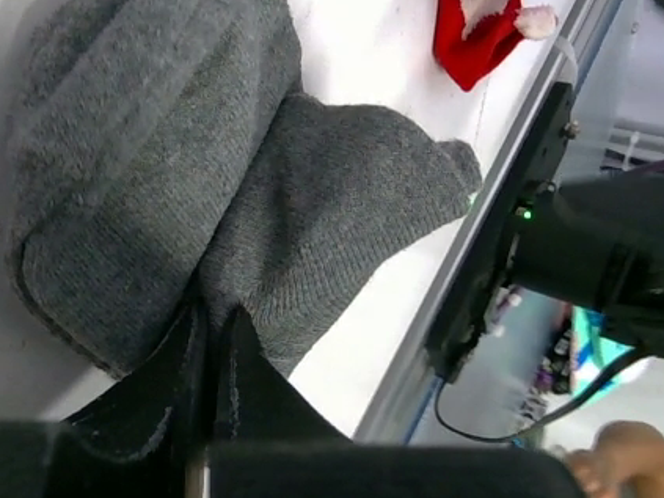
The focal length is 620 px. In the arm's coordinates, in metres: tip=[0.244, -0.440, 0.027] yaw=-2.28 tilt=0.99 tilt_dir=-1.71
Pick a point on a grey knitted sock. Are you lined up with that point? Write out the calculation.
Grey knitted sock: pixel (159, 77)
Going straight down, the gripper lands at: (221, 320)
Error right in the picture ≈ -0.022 m
Error up in the picture ≈ 0.060 m
Picture right, in the arm's axes = (cos(yaw), sin(yaw)) = (cos(-2.28), sin(-2.28)) = (-0.651, -0.759)
Picture up, in the arm's axes = (-sin(yaw), cos(yaw)) = (0.759, -0.651)
Move = error right · picture right + error up · picture up = -0.022 · (-0.651, -0.759) + 0.060 · (0.759, -0.651) = (0.060, -0.022) m
Goal = tip + move = (0.244, -0.440) + (0.060, -0.022) = (0.304, -0.462) m
Length of the move = √(0.060² + (-0.022)²) = 0.064 m
Lined up (within 0.02 m)? 0.064 ≥ 0.02, so no
